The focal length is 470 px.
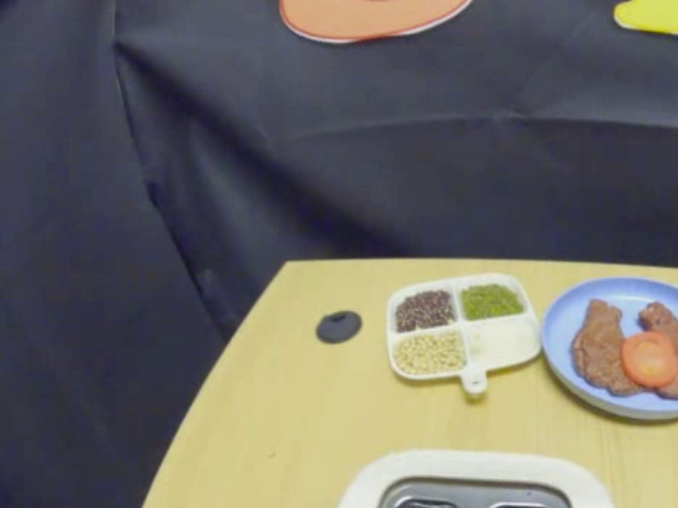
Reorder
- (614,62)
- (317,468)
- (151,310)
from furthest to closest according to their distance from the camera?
(151,310) → (614,62) → (317,468)

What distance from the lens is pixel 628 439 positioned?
303 mm

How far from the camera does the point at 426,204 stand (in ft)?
2.286

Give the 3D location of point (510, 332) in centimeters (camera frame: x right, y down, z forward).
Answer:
(17.4, 9.0, 44.5)

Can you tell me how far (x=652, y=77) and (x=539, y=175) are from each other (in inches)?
9.43

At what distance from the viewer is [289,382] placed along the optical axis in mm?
480

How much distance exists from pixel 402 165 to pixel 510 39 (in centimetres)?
26.0

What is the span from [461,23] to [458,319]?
1.499 ft

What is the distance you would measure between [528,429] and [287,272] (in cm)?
45.3

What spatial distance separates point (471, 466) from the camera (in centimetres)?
16.7

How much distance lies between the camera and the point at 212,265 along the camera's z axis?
0.862 metres

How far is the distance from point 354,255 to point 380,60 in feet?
1.182

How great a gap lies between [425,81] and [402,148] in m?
0.118

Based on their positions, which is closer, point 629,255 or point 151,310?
point 629,255

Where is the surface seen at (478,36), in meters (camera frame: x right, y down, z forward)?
(0.146, -0.351, 0.557)

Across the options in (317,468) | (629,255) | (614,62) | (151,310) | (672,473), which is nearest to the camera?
(672,473)

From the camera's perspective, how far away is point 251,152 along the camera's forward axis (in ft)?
2.381

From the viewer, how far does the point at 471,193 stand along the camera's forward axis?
0.668 m

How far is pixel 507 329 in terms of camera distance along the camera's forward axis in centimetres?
45.1

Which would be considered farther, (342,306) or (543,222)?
(543,222)

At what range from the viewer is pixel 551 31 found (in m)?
0.521

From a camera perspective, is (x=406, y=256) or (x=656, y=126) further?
(x=406, y=256)

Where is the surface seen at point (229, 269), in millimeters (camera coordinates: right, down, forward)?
(-206, 23, 858)
